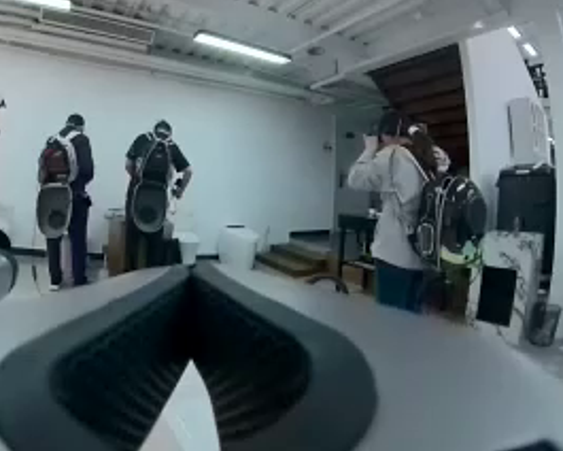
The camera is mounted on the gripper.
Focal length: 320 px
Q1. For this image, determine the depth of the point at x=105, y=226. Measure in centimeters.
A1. 369.6 cm

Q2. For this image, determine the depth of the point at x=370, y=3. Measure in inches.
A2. 106.7 in

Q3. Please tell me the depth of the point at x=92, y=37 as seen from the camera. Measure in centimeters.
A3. 269.7 cm

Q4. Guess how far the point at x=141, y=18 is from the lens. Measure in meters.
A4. 2.774 m

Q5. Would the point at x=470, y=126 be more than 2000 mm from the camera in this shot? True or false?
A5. true

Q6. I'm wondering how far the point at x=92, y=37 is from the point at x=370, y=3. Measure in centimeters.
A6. 307.9 cm

